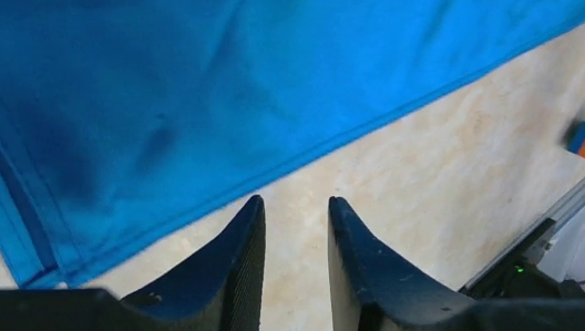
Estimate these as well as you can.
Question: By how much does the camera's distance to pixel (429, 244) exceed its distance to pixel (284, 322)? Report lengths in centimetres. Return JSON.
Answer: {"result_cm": 8.7}

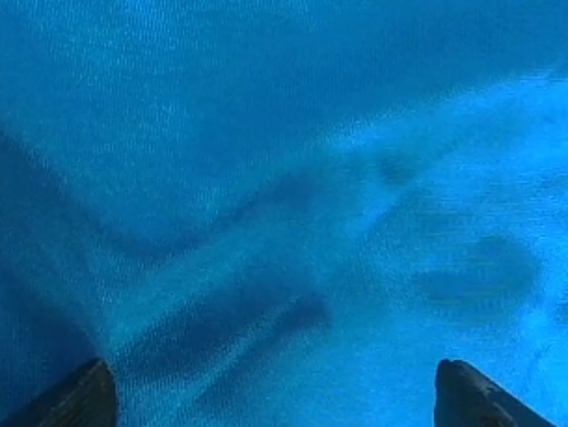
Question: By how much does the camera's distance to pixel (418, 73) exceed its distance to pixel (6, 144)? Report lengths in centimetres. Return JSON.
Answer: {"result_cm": 2.9}

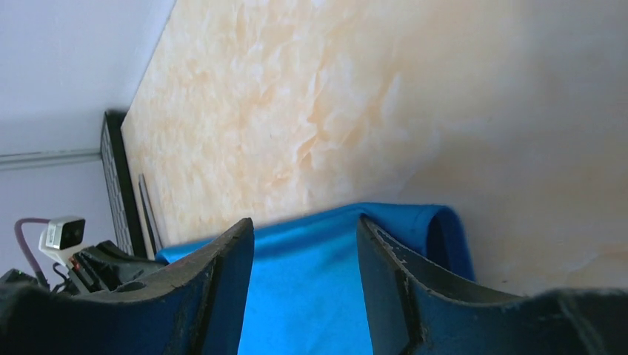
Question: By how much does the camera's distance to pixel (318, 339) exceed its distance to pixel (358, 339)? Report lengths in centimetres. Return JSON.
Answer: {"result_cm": 2.9}

